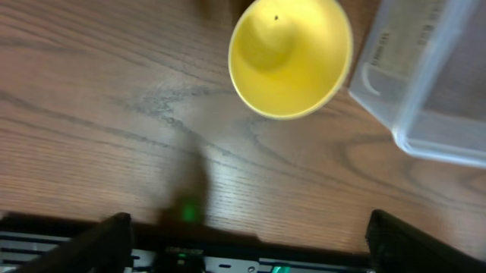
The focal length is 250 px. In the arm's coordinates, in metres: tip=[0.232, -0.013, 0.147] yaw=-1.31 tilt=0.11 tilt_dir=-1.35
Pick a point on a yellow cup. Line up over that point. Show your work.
Yellow cup: at (291, 54)
Going straight down, the gripper lands at: (225, 98)
Offset right in the image ≈ 0.058 m
Offset up in the image ≈ 0.042 m
Image right, in the arm's axes = (cos(yaw), sin(yaw)) = (cos(-1.31), sin(-1.31)) = (0.258, -0.966)
Image up, in the arm's axes = (-sin(yaw), cos(yaw)) = (0.966, 0.258)
Move = offset right × image right + offset up × image up = 0.058 × (0.258, -0.966) + 0.042 × (0.966, 0.258) = (0.056, -0.045) m
Goal = tip + move = (0.232, -0.013) + (0.056, -0.045) = (0.288, -0.058) m
Distance to move = √(0.056² + (-0.045)²) = 0.072 m
Lined up already (within 0.02 m)? 0.072 ≥ 0.02, so no
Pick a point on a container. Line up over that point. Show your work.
Container: at (419, 82)
Going straight down, the gripper lands at: (225, 98)
Offset right in the image ≈ 0.115 m
Offset up in the image ≈ 0.038 m
Image right, in the arm's axes = (cos(yaw), sin(yaw)) = (cos(-1.31), sin(-1.31)) = (0.258, -0.966)
Image up, in the arm's axes = (-sin(yaw), cos(yaw)) = (0.966, 0.258)
Move = offset right × image right + offset up × image up = 0.115 × (0.258, -0.966) + 0.038 × (0.966, 0.258) = (0.066, -0.101) m
Goal = tip + move = (0.232, -0.013) + (0.066, -0.101) = (0.298, -0.114) m
Distance to move = √(0.066² + (-0.101)²) = 0.121 m
Lined up already (within 0.02 m)? 0.121 ≥ 0.02, so no
